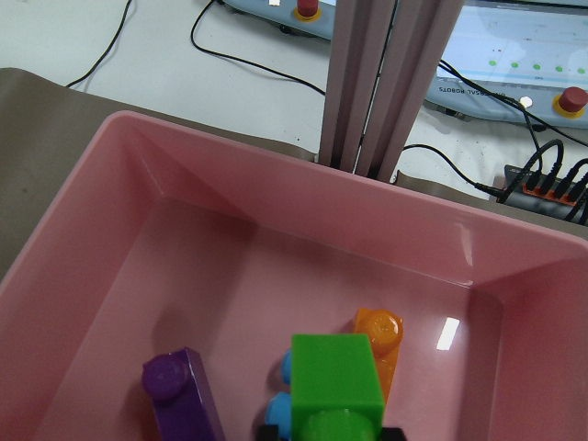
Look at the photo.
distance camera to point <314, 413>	0.139m.
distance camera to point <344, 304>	0.333m.
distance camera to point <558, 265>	0.269m.
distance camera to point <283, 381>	0.307m.
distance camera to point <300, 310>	0.330m.
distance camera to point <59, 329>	0.290m.
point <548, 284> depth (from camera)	0.280m.
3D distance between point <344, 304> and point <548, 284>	0.141m.
